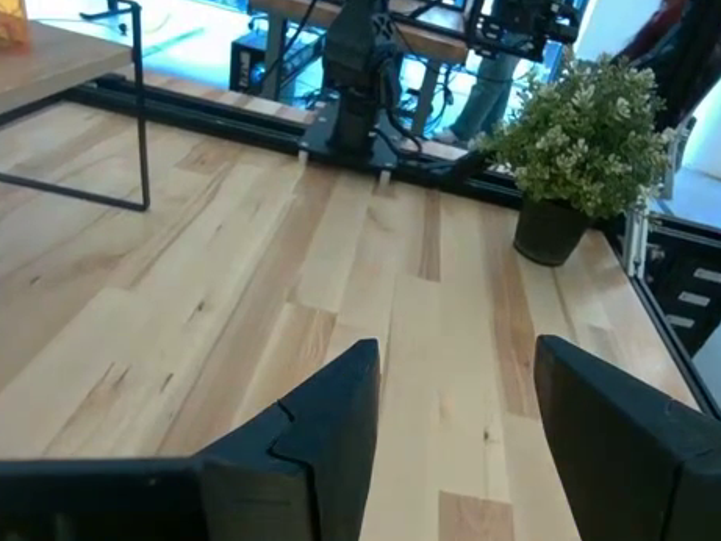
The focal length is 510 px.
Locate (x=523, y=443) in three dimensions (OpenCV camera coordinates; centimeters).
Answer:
(11.5, 12.2, 34.5)

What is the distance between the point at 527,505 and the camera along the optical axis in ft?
1.00

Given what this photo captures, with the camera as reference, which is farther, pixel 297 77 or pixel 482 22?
pixel 297 77

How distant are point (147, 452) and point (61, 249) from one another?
217 mm

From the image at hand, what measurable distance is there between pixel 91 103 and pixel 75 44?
0.32m

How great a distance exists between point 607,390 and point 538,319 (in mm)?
418

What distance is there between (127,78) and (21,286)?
0.46 metres

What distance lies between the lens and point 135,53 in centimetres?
42.1

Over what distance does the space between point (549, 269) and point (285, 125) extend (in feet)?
1.33

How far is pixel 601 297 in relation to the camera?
1.722ft

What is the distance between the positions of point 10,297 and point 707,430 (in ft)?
1.41

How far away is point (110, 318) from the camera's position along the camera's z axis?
378 millimetres

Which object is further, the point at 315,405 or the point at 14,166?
the point at 14,166

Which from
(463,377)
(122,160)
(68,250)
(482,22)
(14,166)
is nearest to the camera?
(463,377)

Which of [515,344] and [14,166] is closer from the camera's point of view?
[515,344]

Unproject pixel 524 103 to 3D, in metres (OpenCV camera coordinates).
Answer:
(0.162, -0.164, 0.485)

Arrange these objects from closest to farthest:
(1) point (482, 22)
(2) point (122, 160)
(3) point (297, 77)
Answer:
(2) point (122, 160)
(1) point (482, 22)
(3) point (297, 77)

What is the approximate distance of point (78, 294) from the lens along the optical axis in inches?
15.44

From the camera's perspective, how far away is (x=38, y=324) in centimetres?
36.1

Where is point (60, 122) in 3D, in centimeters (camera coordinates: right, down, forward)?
(-34.6, -17.1, 62.0)

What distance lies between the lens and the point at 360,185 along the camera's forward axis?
0.64 metres

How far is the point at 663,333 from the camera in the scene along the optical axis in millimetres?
489

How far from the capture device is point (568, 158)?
44.2 centimetres
